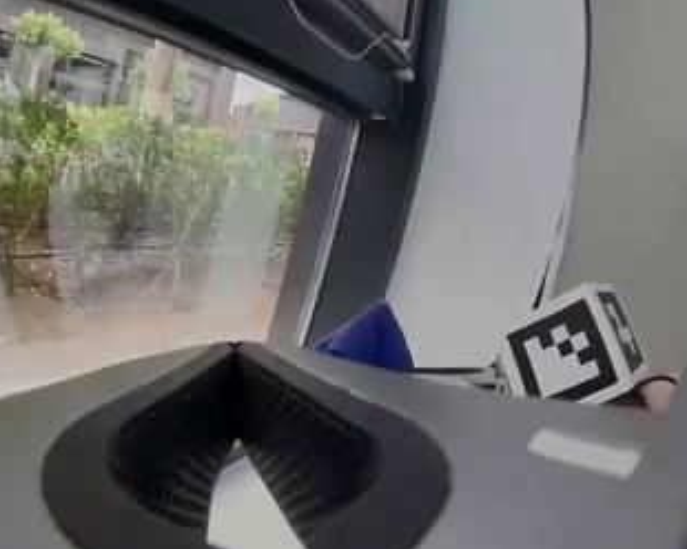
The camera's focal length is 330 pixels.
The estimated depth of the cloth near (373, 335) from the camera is 29.0 cm.
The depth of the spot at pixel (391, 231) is 62.0 cm.
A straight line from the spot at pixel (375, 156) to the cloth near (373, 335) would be 41.0 cm long.
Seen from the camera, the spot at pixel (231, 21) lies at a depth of 23.2 cm.
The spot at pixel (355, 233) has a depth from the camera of 64.7 cm.
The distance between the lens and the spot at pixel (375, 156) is 60.2 cm.
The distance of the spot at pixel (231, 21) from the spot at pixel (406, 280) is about 52.2 cm.
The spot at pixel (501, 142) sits 52.9 cm from the camera.
